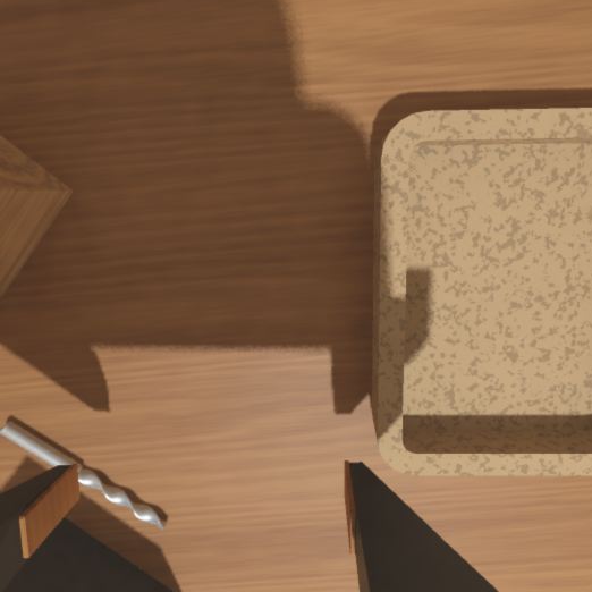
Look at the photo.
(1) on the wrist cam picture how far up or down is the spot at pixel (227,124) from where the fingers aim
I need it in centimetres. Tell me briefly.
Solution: Should be 9.4 cm up.
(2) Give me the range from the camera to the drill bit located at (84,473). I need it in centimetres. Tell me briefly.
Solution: The drill bit located at (84,473) sits about 13.6 cm away.
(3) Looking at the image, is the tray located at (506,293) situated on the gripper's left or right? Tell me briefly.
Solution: Right for the tray located at (506,293).
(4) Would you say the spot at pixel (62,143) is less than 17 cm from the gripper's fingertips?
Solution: Yep
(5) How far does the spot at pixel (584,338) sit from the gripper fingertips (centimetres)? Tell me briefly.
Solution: That's about 11.3 cm.
